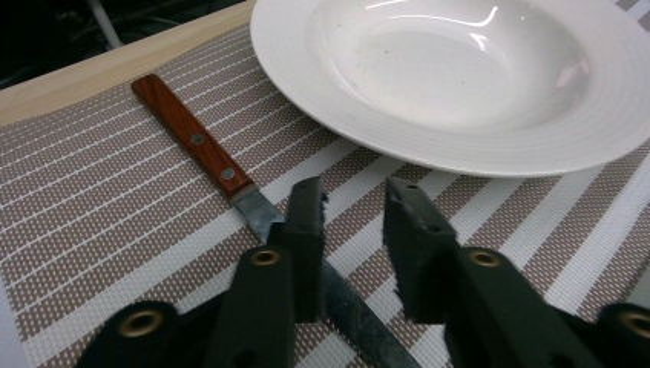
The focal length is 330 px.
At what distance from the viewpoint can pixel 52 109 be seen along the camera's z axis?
0.209 meters

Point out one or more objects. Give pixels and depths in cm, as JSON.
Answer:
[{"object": "knife blade", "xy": [258, 209], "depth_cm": 14.3}, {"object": "plate", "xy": [459, 75], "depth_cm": 19.5}]

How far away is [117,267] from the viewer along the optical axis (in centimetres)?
13.1

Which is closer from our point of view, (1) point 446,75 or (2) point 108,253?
(2) point 108,253

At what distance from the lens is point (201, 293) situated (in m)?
0.126

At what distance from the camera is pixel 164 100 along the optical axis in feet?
0.573

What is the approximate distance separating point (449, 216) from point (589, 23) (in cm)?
14.7

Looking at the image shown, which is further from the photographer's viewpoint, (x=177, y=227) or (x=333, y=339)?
(x=177, y=227)

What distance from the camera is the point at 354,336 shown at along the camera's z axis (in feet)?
0.388

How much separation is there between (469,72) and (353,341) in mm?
164

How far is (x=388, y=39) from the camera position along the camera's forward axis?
212mm

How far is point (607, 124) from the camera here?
0.461 ft

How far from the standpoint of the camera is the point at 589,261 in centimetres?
13.9

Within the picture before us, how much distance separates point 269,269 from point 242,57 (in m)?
0.179

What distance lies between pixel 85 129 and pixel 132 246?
0.079 metres

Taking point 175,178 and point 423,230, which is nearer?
point 423,230

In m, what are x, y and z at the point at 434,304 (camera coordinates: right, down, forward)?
(0.026, 0.029, 0.079)

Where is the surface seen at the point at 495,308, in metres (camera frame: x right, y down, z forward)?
(0.029, 0.021, 0.056)
